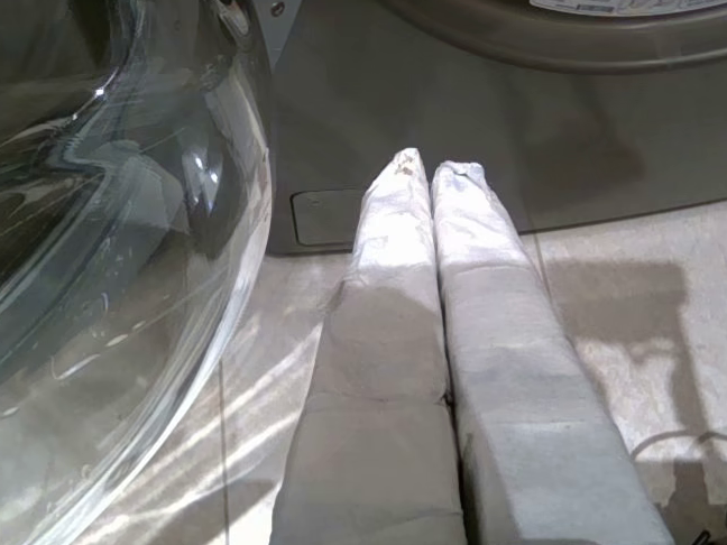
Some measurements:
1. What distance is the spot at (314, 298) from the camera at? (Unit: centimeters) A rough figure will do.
About 74 cm.
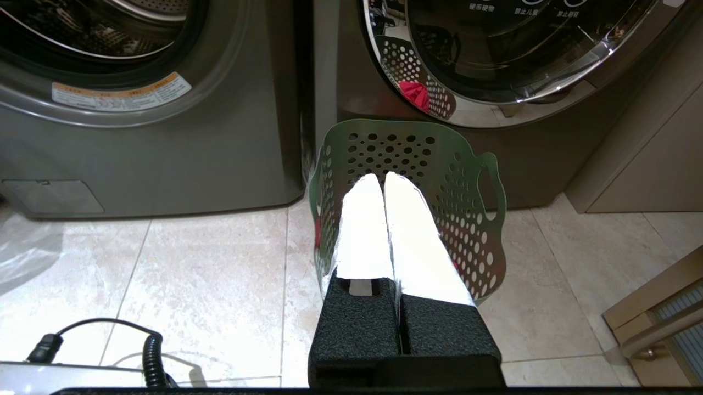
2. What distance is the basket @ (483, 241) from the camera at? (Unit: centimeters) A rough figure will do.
About 58 cm.
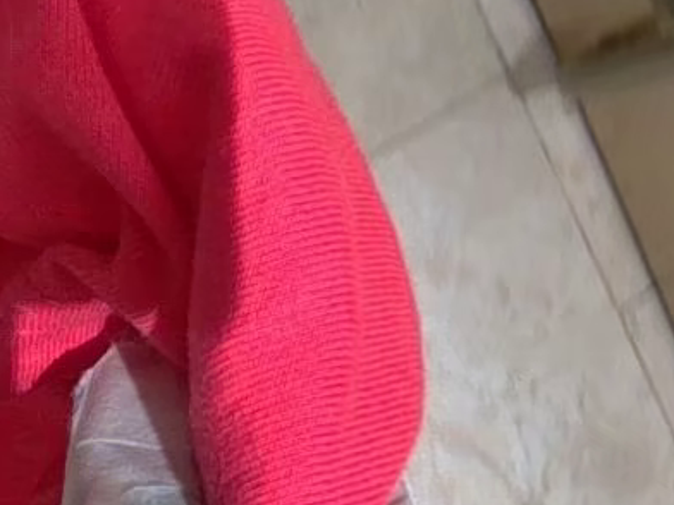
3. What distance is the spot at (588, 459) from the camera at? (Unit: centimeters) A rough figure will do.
About 87 cm.
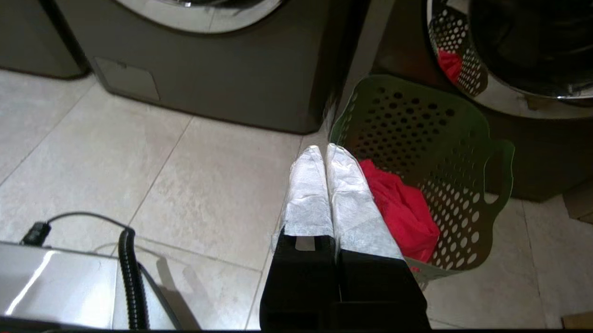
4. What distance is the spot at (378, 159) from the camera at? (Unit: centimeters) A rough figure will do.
About 82 cm.
